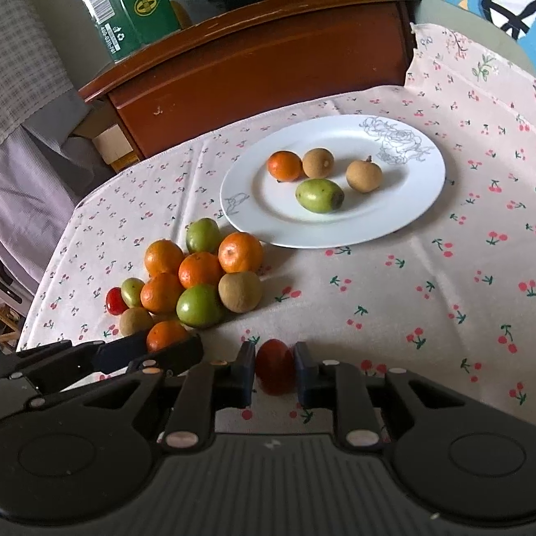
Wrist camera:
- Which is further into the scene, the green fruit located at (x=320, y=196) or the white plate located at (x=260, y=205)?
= white plate
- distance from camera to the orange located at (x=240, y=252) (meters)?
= 0.209
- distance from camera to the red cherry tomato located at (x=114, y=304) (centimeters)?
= 23.9
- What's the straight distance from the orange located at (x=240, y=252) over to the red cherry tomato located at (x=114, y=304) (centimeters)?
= 12.4
